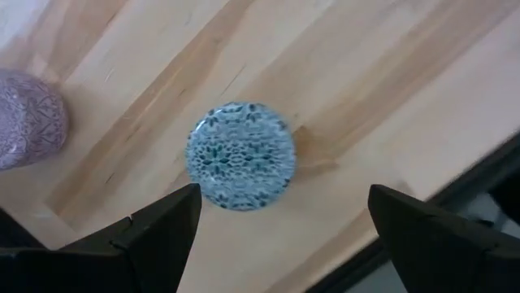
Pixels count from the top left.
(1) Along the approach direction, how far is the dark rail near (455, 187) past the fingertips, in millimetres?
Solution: 69 millimetres from the fingertips.
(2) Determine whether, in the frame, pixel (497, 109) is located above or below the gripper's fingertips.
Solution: Pixel (497, 109) appears above the gripper's fingertips in the frame.
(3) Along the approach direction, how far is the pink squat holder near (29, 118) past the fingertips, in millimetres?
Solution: 59 millimetres from the fingertips.
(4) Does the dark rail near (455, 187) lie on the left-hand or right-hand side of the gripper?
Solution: Hmm, right.
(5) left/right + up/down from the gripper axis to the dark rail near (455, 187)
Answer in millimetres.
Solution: Move the gripper 127 millimetres right and 34 millimetres down.
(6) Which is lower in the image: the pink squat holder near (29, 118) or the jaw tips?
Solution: The jaw tips are lower in the image.
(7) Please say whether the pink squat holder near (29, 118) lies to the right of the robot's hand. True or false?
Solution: false
